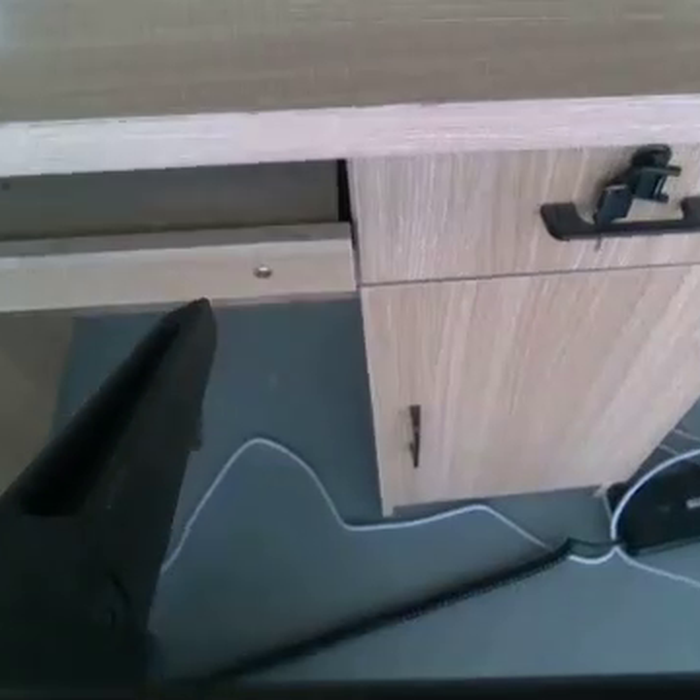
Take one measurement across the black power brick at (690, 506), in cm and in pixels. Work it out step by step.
Actual size: about 11.4 cm
Opposite edges: (682, 462), (696, 537)
Size in pixels = sqrt((696 - 682)^2 + (537 - 462)^2) = 76 px
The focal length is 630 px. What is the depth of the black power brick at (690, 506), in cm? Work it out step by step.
Depth = focal length * actual size / size in pixels = 630 * 11.4 / 76 = 94.5 cm
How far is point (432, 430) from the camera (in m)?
0.636
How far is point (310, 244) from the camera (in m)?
0.377
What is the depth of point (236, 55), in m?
0.304
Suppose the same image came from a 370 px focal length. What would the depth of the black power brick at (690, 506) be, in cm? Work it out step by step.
Depth = focal length * actual size / size in pixels = 370 * 11.4 / 76 = 55.5 cm
